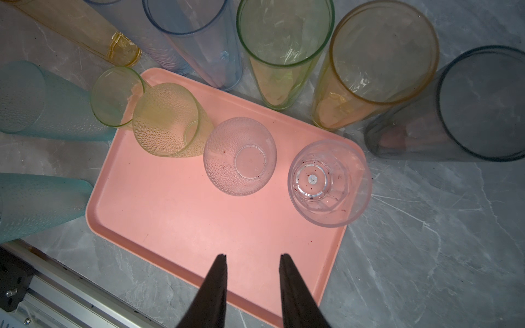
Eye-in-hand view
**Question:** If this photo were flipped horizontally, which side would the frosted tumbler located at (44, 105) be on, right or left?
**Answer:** Right.

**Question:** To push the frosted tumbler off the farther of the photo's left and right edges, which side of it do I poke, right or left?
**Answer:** Left.

